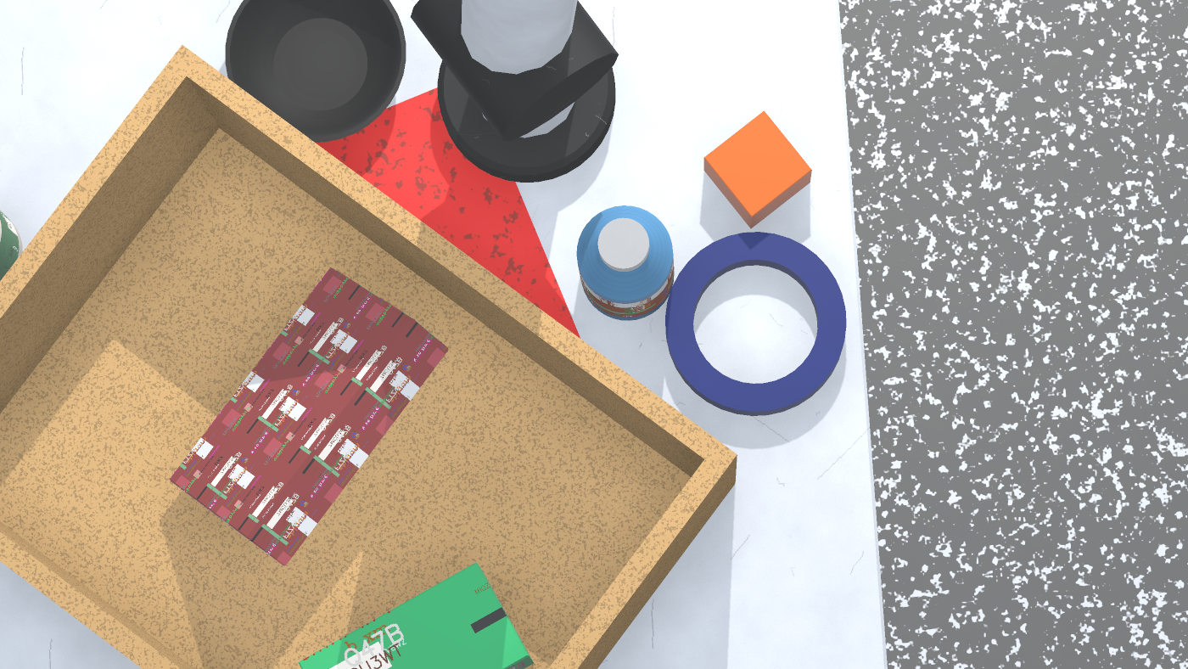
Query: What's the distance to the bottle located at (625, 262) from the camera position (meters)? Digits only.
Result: 2.49
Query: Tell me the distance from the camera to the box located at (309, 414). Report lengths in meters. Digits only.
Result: 2.53
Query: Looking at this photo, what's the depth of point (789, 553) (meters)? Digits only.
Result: 2.59
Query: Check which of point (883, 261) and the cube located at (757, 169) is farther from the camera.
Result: point (883, 261)
